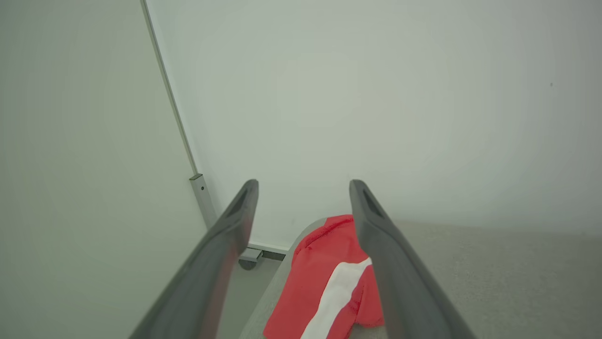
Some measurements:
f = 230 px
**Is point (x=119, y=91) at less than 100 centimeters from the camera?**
yes

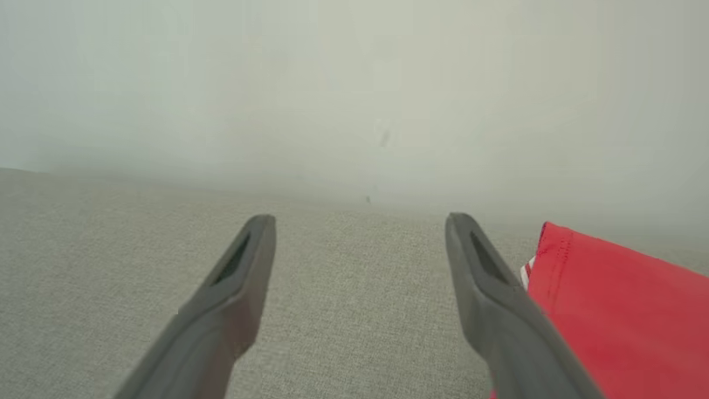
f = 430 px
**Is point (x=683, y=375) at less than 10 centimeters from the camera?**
no

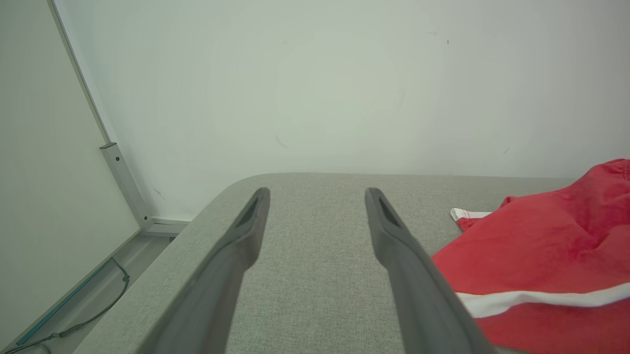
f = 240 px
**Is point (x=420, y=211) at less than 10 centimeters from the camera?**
no

